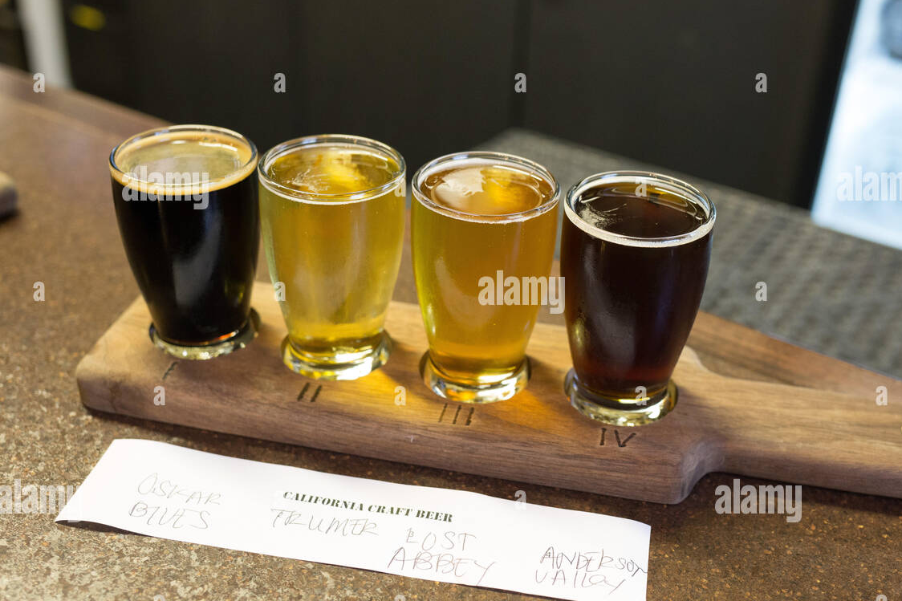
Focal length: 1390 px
<question>Before I do anything, I need to know how wide the dark stout beer glass at (630, 289) is. [meters]</question>
<answer>0.052</answer>
<question>Give me the width of the pale golden beer glass at (478, 265), please. [meters]</question>
<answer>0.053</answer>
<question>Report the depth value at the pale golden beer glass at (478, 265). [meters]</question>
<answer>0.529</answer>
<question>I wonder which is bigger, the pale golden beer glass at (478, 265) or the white paper note at (364, 522).</question>
<answer>white paper note</answer>
